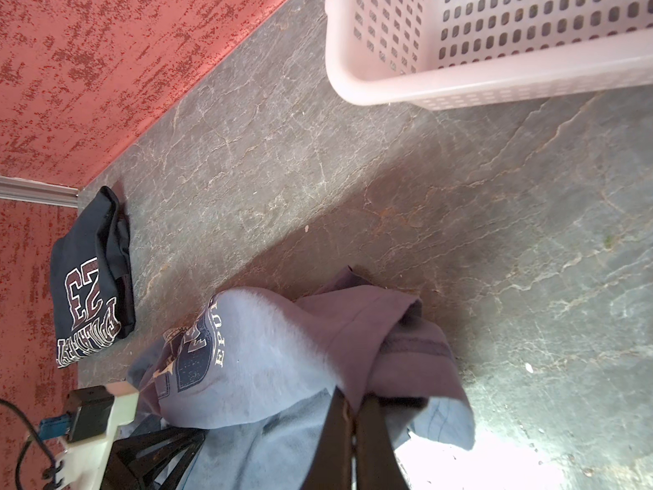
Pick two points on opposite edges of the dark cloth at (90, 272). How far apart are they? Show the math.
Physical span ≈ 26.1 cm
Opposite edges: (86, 207), (96, 351)
Span in the image = √((96 − 86)² + (351 − 207)²) = 144 px
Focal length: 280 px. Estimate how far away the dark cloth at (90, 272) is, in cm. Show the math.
Distance = focal length × physical span ÷ span in the image = 280 × 26.1 ÷ 144 = 50.8 cm
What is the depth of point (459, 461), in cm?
22.2
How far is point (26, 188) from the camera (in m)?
0.640
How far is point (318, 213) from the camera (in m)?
0.312
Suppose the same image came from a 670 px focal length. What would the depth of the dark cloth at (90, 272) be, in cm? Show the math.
Distance = focal length × physical span ÷ span in the image = 670 × 26.1 ÷ 144 = 121.4 cm
